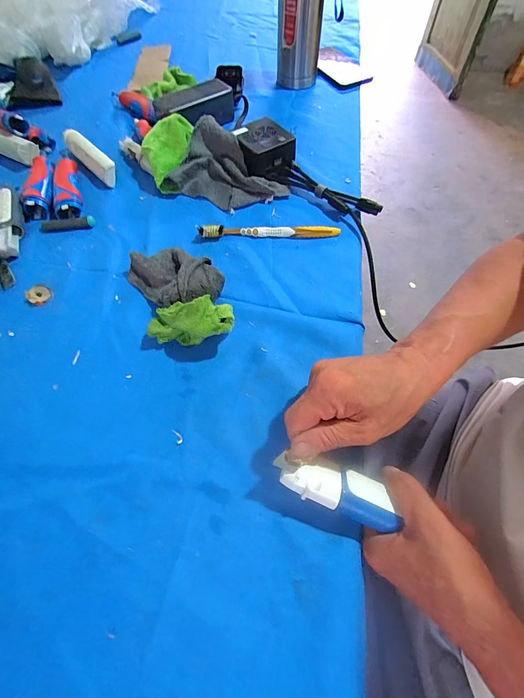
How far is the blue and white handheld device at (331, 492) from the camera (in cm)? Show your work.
Opposite edges: (274, 462), (402, 519)
Actual span ≈ 11.2 cm
Apparent span = √((402 - 274)² + (519 - 462)²) = 140 px
Focal length ≈ 320 px
Distance = focal length × actual span / apparent span = 320 × 11.2 / 140 = 25.6 cm
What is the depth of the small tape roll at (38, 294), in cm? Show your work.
Opposite edges: (25, 295), (52, 295)
Actual span ≈ 3.3 cm
Apparent span = 52 - 25 = 27 px
Distance = focal length × actual span / apparent span = 320 × 3.3 / 27 = 39.1 cm
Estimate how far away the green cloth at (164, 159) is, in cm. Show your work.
Opposite edges: (179, 115), (161, 193)
Actual span ≈ 11.9 cm
Apparent span = √((179 - 161)² + (193 - 115)²) = 80 px
Distance = focal length × actual span / apparent span = 320 × 11.9 / 80 = 47.6 cm
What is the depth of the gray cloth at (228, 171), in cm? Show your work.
Opposite edges: (194, 126), (289, 196)
Actual span ≈ 17.0 cm
Apparent span = √((289 - 194)² + (196 - 126)²) = 118 px
Distance = focal length × actual span / apparent span = 320 × 17.0 / 118 = 46.1 cm
